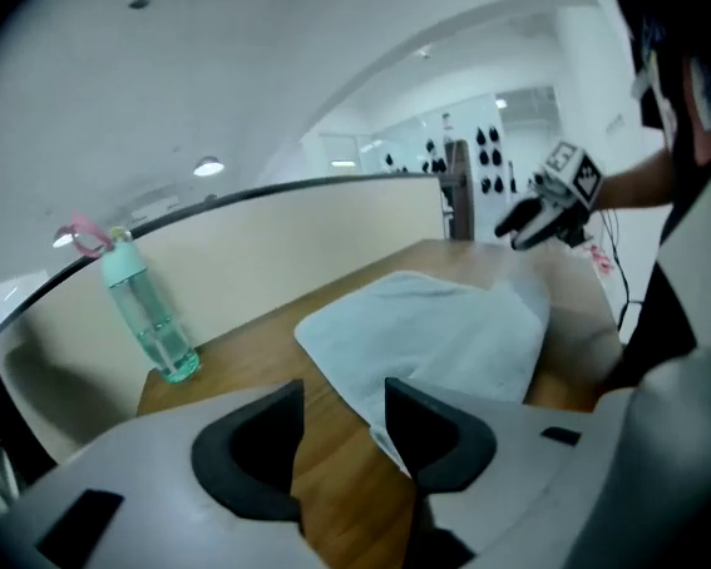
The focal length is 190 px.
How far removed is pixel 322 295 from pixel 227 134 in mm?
4068

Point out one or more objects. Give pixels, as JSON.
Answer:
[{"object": "clear teal bottle", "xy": [148, 311]}]

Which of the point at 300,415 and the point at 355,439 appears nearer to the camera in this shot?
the point at 300,415

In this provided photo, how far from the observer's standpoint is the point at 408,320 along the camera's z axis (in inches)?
11.70

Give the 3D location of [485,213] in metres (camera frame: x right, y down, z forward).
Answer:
(1.987, -1.083, 2.504)

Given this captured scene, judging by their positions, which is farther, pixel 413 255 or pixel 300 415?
pixel 413 255

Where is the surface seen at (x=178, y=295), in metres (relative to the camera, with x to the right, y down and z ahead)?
(-0.345, 0.018, 0.280)

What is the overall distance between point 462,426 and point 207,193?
5456 millimetres

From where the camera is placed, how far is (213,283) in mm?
325

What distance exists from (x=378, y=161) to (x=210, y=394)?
14.101 feet

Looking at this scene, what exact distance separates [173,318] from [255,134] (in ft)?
12.70

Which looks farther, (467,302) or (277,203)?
(277,203)

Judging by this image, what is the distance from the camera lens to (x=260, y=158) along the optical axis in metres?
2.92

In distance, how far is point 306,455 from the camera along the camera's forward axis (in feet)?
0.44

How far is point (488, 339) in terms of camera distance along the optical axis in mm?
222

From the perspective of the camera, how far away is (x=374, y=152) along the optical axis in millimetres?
3404

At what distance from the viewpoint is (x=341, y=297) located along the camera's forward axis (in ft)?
1.38

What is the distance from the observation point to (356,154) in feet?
10.69
